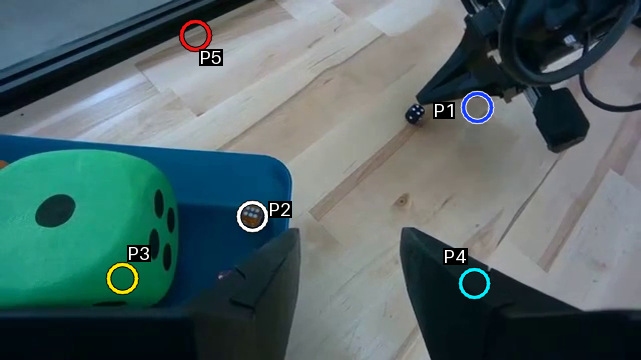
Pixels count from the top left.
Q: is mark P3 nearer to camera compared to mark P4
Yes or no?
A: No
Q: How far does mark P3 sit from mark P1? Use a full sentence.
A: In the real scene, mark P1 and mark P3 are separated by 0.347 meters, point to point.
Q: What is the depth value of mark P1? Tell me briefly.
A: Mark P1 sits 0.344 meters from the camera.
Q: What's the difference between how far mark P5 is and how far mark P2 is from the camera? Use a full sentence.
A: Behind mark P2, at a greater camera distance, sits mark P5, by 0.089 meters.
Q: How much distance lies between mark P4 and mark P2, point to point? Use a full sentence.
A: The Euclidean distance from mark P4 to mark P2 measures 0.196 meters.
